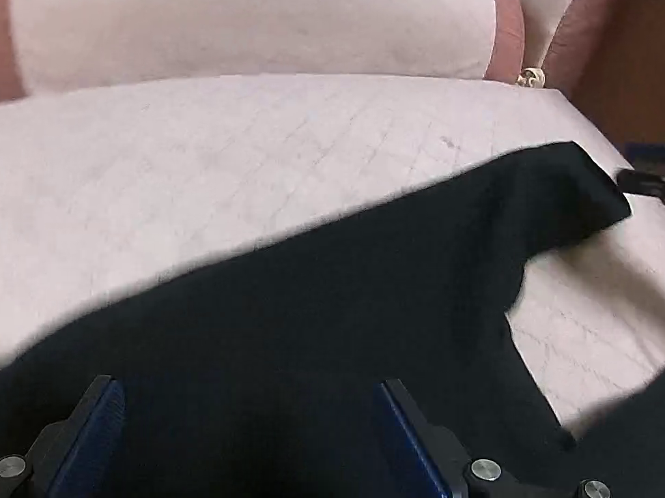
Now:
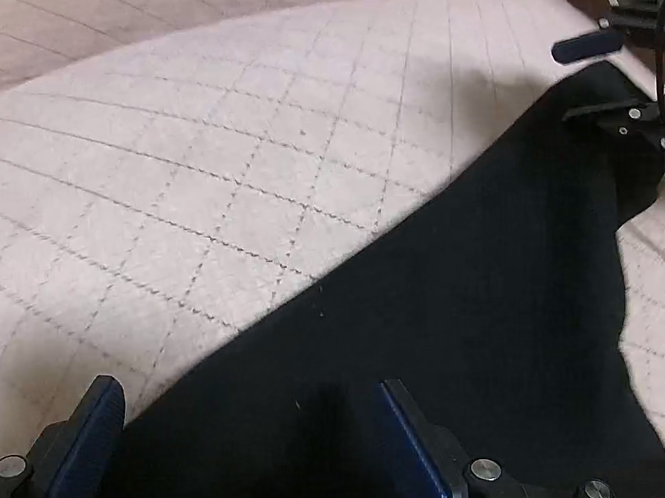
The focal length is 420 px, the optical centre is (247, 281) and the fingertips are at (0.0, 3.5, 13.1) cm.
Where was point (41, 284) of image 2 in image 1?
[75, 242]
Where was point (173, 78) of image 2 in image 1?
[216, 106]
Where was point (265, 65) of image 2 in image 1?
[286, 109]
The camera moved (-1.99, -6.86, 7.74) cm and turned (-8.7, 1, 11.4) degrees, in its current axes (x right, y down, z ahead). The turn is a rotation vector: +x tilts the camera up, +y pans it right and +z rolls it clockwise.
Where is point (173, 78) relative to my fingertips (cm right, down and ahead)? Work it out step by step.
Same point in image 1: (216, 106)
Lens distortion: too large to triangulate
Depth by eye ≈ 25.4 cm
Right of the camera ≈ -5.0 cm
Down from the camera ≈ -13.6 cm
Offset = (right, down, depth) - fingertips = (-5.0, -13.6, 25.4) - (0.0, 3.5, 13.1) = (-5.0, -17.1, 12.3) cm
Is that point where the fingertips would close? no
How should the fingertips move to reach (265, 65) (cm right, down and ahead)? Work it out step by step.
Same point in image 1: (286, 109)
Lens distortion: too large to triangulate
Depth by eye ≈ 25.4 cm
Right of the camera ≈ 1.2 cm
Down from the camera ≈ -14.4 cm
Offset = (right, down, depth) - fingertips = (1.2, -14.4, 25.4) - (0.0, 3.5, 13.1) = (1.2, -17.9, 12.3) cm
Is that point where the fingertips would close? no
